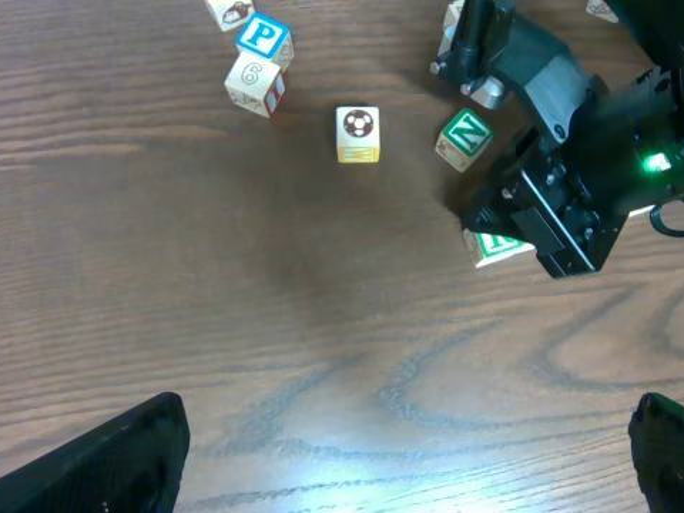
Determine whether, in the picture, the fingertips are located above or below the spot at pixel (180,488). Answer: above
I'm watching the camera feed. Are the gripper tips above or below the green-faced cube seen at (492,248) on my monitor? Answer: below
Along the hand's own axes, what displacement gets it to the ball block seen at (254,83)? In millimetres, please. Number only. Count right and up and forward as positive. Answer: [-106, 39, 273]
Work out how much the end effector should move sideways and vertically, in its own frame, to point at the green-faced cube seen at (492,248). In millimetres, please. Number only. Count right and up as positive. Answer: [60, -64]
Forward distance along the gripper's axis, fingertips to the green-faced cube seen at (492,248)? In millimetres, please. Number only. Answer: 221
